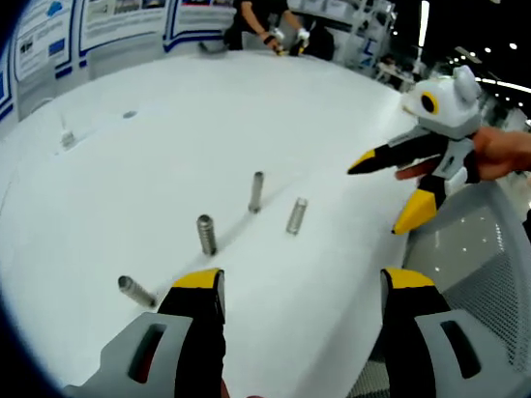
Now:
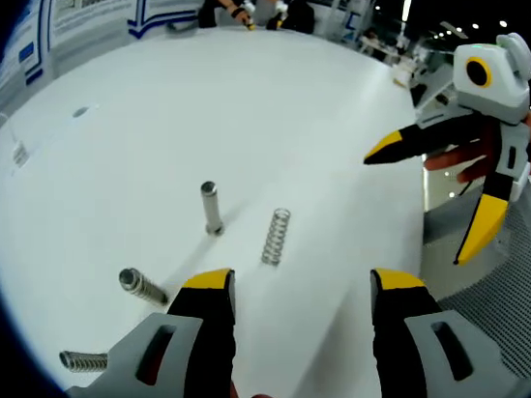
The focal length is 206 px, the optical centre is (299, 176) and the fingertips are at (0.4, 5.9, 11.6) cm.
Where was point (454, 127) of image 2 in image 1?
[416, 144]
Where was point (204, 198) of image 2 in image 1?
[255, 181]
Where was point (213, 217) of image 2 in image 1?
[255, 198]
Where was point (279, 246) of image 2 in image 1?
[298, 223]
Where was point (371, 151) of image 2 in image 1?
[354, 164]
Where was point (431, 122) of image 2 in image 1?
[399, 142]
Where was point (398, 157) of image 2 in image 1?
[373, 169]
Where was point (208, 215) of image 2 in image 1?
[253, 196]
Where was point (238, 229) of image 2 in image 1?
[270, 211]
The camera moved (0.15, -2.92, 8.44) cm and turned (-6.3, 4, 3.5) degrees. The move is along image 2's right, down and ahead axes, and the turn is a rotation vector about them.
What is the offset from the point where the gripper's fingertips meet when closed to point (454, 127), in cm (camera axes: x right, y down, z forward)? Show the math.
In image 1: (416, 144)
Lens distortion: too large to triangulate
Estimated depth ≈ 15.1 cm
Right of the camera ≈ 14.7 cm
Down from the camera ≈ -4.7 cm
Offset = (right, down, depth) − fingertips = (14.7, -4.7, 15.1) − (0.4, 5.9, 11.6) = (14.3, -10.6, 3.5) cm
Between the fingers? no
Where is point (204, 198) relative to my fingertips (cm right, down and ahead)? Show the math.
In image 1: (255, 181)
Lens distortion: small
With the camera's turn undone = (255, 181) rotated by (6.3, -4, -3.5) degrees = (239, 161)
Shift in y = 161 − 198 = -37 px
Pixels from centre = 161 − 176 = -15 px
Depth = (focal length × move down − pixels from centre × move ahead) ÷ shift = (206 × (-2.92) − (-15) × 8.44) ÷ (-37) = (-601.52 − (-126.6)) ÷ (-37) = -474.92 ÷ (-37) = 12.8 cm
Right of the camera ≈ -6.4 cm
Down from the camera ≈ 1.5 cm
Offset = (right, down, depth) − fingertips = (-6.4, 1.5, 12.8) − (0.4, 5.9, 11.6) = (-6.8, -4.4, 1.2) cm
Between the fingers? no
